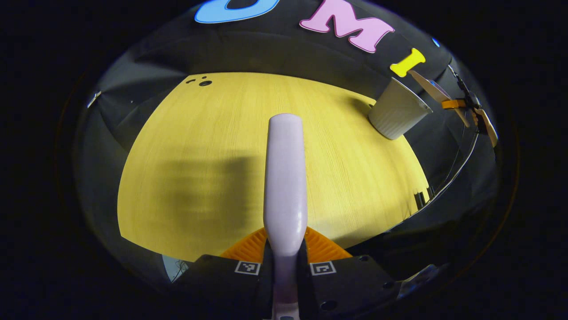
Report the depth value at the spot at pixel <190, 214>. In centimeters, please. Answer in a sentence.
In camera coordinates, the spot at pixel <190, 214> has a depth of 19.3 cm.
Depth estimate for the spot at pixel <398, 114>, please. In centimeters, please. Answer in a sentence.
The range from the camera to the spot at pixel <398, 114> is 35.9 cm.
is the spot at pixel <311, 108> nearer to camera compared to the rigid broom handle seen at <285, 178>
No
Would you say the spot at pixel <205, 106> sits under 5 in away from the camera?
No
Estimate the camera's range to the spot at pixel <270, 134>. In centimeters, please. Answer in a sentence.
Along the camera's viewing axis, the spot at pixel <270, 134> is 13.4 cm out.
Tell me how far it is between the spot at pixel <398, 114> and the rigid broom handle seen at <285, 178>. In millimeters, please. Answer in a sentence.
The segment joining the spot at pixel <398, 114> and the rigid broom handle seen at <285, 178> has a length of 524 mm.
